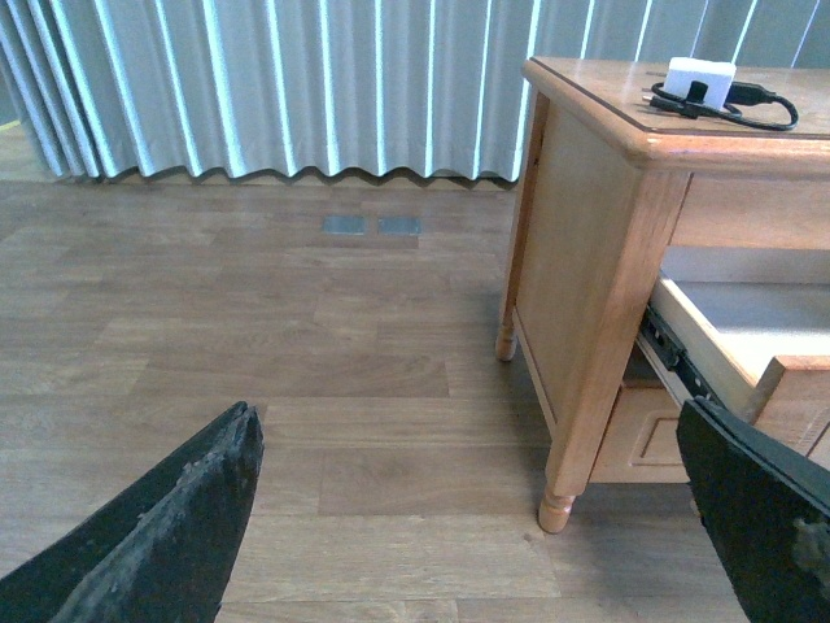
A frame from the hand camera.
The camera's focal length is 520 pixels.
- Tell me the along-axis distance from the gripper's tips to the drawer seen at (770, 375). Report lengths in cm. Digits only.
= 17
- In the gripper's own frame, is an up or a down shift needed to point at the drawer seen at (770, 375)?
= down
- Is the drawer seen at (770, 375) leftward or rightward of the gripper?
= right
